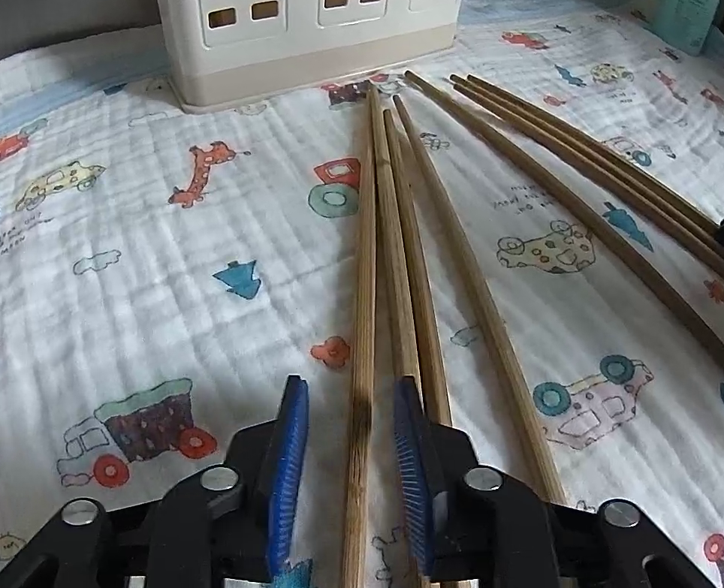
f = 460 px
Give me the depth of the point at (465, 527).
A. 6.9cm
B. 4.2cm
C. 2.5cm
A
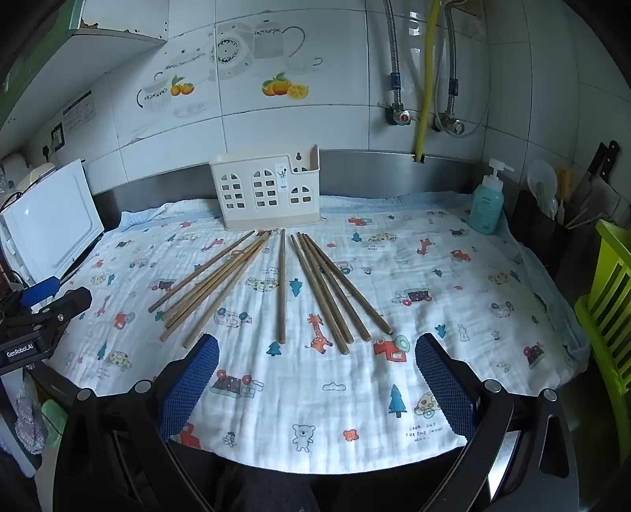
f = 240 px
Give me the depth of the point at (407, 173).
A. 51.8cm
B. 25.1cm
A
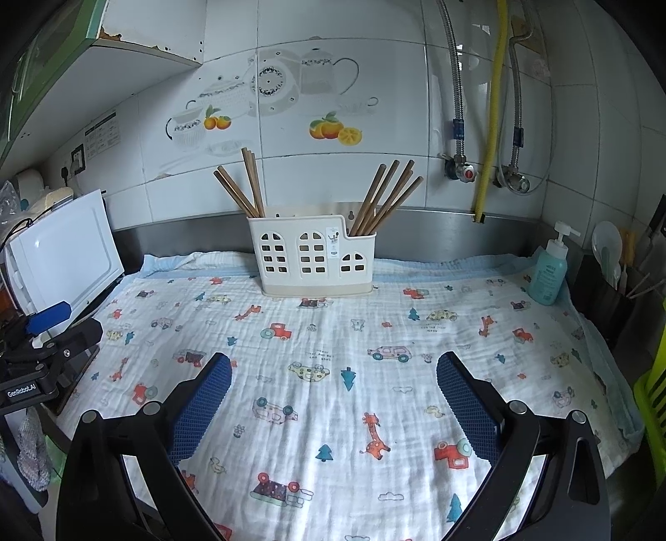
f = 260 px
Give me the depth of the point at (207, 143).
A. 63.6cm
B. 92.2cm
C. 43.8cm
C
